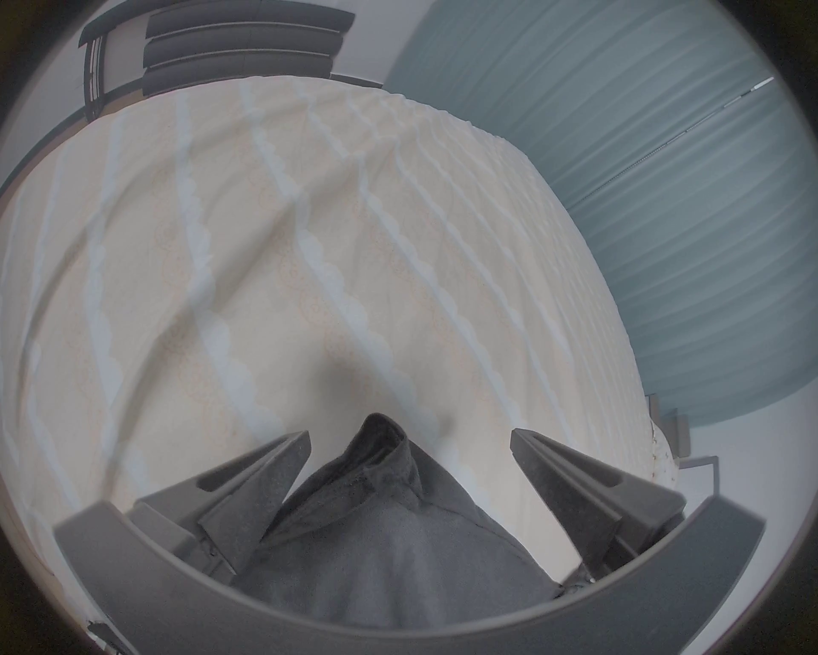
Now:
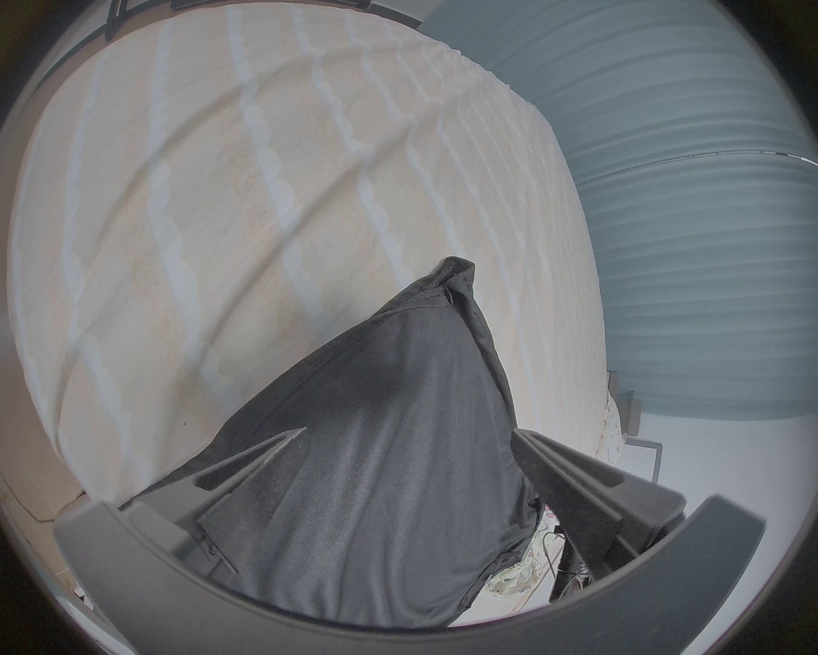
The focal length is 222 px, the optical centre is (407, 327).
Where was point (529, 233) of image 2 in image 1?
[525, 298]
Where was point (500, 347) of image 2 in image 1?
[499, 493]
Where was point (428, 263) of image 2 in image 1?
[338, 433]
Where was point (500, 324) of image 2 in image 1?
[494, 463]
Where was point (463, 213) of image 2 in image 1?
[406, 315]
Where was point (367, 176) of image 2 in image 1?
[218, 316]
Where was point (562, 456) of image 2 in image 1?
on the gripper
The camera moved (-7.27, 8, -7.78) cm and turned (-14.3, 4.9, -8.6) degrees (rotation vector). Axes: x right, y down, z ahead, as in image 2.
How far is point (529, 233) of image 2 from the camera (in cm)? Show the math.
In image 1: (525, 298)
Lens distortion: too large to triangulate
Depth by eye ~ 32.8 cm
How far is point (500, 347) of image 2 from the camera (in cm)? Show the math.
In image 1: (499, 493)
Lens distortion: too large to triangulate
Depth by eye ~ 26.3 cm
